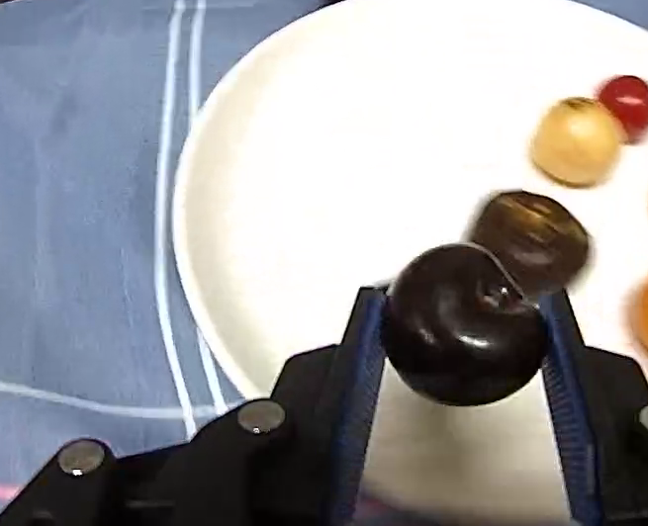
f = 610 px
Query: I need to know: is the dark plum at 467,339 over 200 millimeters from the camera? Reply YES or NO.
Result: NO
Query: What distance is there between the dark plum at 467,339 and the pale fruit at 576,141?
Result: 14.8 centimeters
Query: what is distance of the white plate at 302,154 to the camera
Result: 24.9 centimeters
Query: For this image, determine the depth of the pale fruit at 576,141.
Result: 21.8 centimeters
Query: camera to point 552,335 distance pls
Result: 10.2 centimeters
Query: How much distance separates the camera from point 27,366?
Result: 20.7 centimeters
